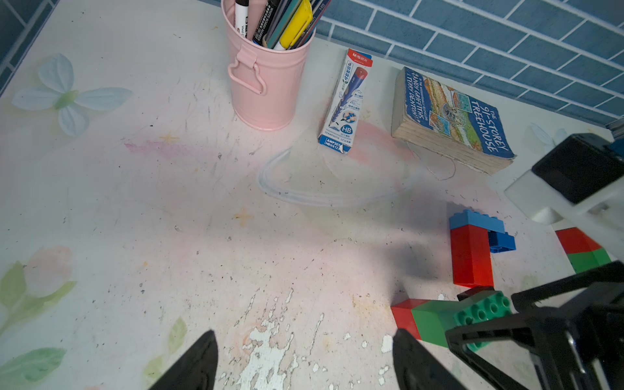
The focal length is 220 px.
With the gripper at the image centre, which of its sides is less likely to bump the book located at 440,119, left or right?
left
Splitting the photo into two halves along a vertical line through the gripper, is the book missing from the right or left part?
left
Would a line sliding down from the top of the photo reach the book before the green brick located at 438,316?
yes
